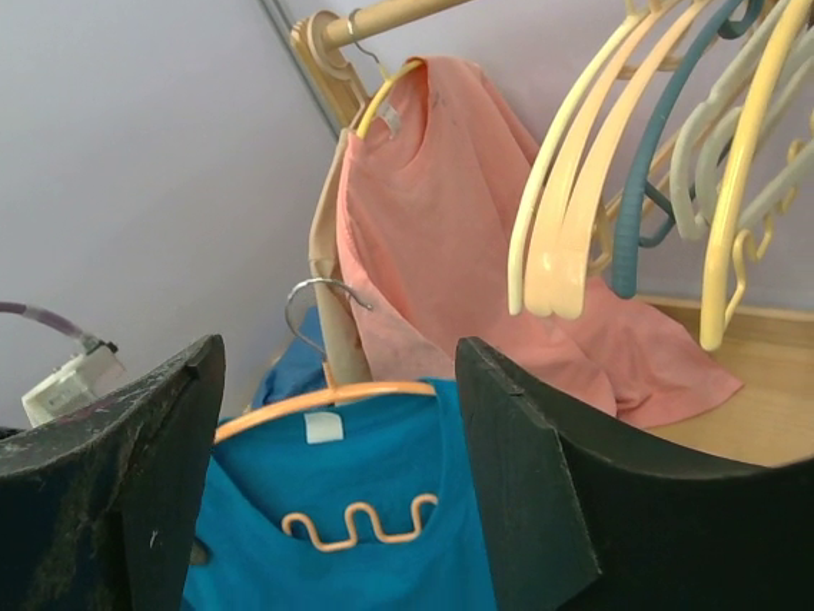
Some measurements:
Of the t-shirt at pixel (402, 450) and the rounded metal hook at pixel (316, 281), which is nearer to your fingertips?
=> The t-shirt is nearer.
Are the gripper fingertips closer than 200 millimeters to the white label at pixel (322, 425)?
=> No
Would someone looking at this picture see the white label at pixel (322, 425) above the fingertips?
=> No.
